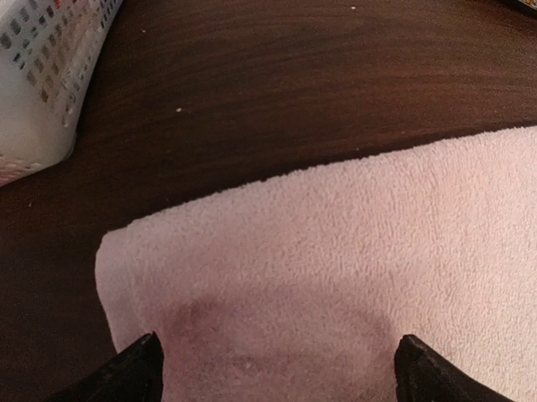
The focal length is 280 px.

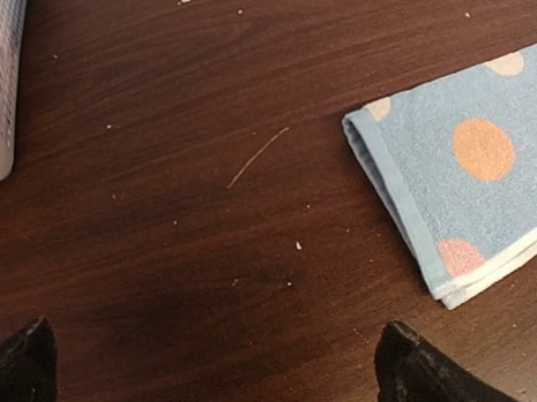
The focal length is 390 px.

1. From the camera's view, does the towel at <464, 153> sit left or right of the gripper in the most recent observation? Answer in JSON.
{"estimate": "right"}
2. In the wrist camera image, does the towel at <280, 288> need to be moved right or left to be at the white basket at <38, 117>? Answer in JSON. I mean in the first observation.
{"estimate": "left"}
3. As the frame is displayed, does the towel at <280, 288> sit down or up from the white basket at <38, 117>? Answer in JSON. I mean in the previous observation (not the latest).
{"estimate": "down"}
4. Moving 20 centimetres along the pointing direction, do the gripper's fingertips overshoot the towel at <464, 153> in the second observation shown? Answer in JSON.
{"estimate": true}
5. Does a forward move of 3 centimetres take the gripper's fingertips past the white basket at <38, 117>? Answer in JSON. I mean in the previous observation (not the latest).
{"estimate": false}
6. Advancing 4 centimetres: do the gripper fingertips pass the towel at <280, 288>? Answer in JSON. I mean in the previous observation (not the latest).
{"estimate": true}
